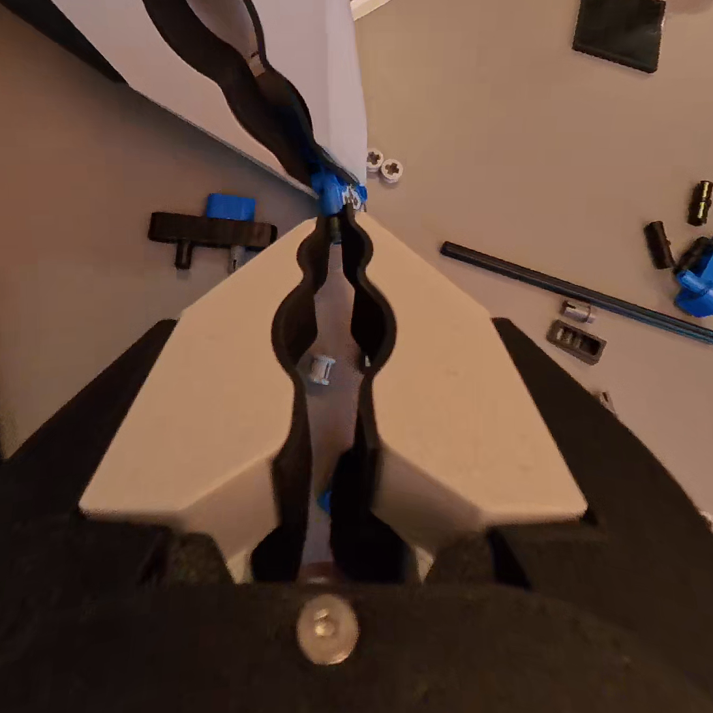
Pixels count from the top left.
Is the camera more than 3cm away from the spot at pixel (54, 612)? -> Yes.
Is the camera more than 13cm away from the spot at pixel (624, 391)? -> Yes.
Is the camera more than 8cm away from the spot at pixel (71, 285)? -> Yes.
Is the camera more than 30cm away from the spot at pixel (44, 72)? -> No.
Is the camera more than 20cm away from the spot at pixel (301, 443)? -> No.
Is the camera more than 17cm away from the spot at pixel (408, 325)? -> No.
